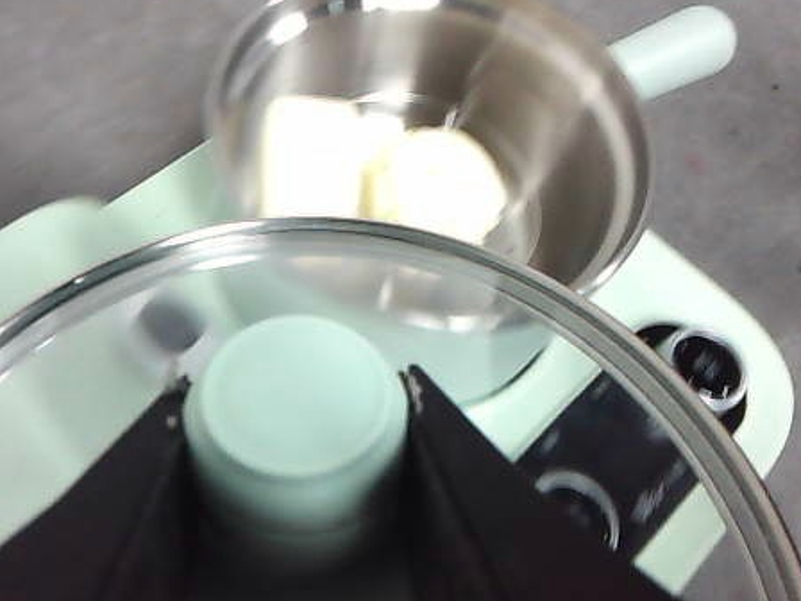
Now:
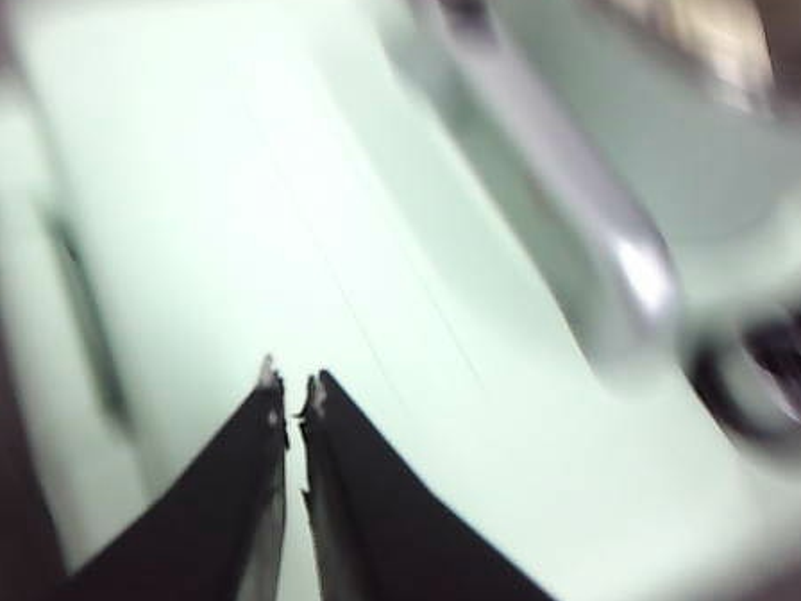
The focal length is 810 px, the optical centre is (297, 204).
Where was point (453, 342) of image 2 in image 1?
out of view
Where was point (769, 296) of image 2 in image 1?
[561, 405]
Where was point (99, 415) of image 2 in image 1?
out of view
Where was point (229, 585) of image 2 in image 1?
on the gripper
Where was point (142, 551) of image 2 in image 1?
on the gripper
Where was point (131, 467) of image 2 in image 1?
out of view
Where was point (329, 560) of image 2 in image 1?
on the gripper
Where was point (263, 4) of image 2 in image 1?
out of view
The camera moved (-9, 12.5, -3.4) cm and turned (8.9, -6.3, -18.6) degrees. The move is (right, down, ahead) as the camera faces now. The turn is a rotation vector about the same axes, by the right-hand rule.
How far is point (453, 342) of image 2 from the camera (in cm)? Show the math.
Match in image 1: out of view, so can't triangulate
Estimated depth ≈ 24.5 cm
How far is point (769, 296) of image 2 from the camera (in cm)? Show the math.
Match in image 1: (561, 405)
Lens distortion: small
Without the rotation = (561, 405) rotated by (-8.9, 6.3, 18.6) degrees = (573, 653)
Shift in y = 653 - 296 = 357 px
Pixels from centre = 653 - 204 = 449 px
Depth = (focal length · move down - pixels from centre · move ahead) / shift = (810 · 12.5 - 449 · (-3.4)) / 357 = (10125 - (-1526.6)) / 357 = 11651.6 / 357 = 32.6 cm
